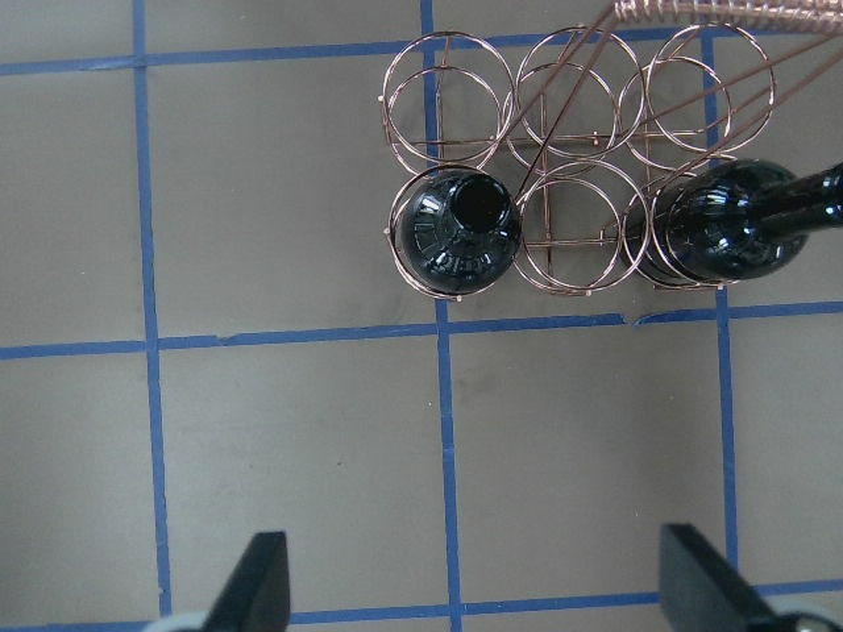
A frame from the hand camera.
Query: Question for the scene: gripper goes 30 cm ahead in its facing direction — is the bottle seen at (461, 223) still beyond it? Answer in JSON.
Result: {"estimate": false}
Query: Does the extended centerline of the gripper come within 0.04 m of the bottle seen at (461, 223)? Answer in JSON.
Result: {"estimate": false}
